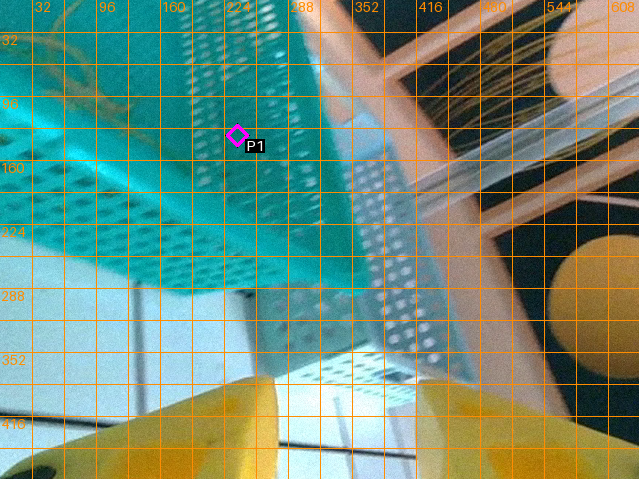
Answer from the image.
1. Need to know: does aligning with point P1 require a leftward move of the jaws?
Yes
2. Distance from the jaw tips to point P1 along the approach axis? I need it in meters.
0.298 m
